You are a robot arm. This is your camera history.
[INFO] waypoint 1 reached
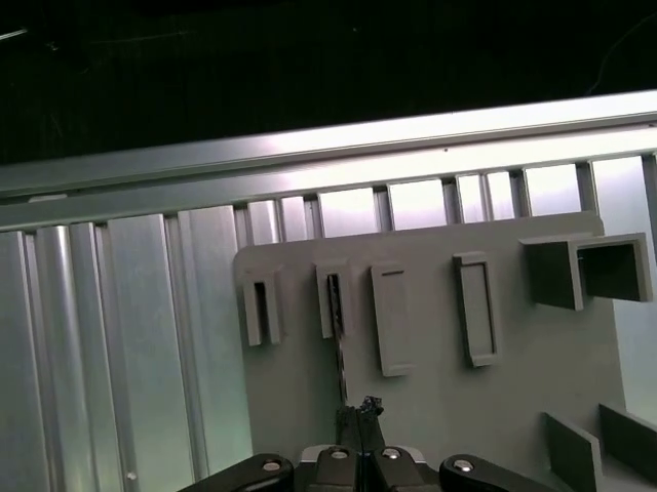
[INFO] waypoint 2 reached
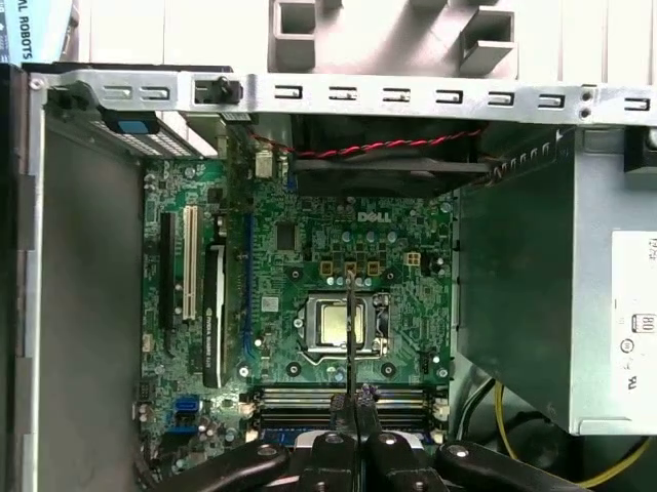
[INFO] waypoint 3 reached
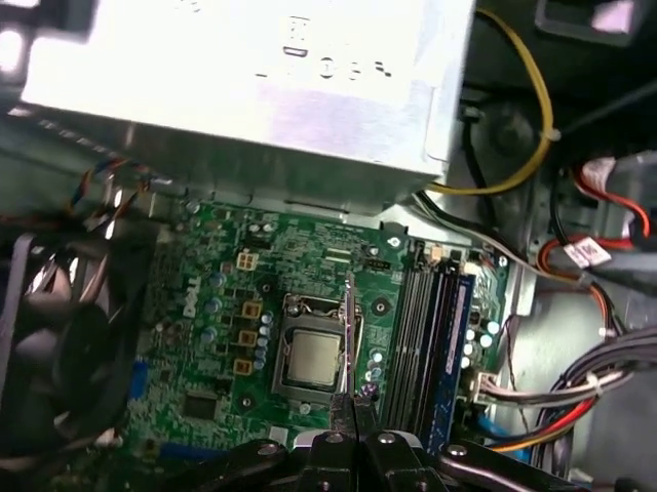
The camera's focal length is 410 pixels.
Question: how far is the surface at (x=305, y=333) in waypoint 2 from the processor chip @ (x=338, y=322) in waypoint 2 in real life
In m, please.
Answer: about 0.027 m

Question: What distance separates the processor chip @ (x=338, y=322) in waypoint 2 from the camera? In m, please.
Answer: about 0.316 m

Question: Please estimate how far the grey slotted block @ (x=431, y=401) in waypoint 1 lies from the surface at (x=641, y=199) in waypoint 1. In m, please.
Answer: about 0.169 m

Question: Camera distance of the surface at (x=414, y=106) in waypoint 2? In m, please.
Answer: about 0.166 m

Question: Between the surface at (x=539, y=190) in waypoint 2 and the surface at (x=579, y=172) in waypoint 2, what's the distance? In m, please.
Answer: about 0.029 m

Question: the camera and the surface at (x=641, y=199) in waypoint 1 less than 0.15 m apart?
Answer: no

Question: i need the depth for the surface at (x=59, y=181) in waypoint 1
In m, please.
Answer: about 0.224 m

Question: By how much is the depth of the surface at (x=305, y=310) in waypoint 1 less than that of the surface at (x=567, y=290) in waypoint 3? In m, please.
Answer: 0.058 m

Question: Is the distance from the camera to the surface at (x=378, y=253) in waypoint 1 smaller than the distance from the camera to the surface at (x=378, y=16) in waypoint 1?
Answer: yes

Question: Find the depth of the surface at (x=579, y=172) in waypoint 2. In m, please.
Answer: about 0.184 m

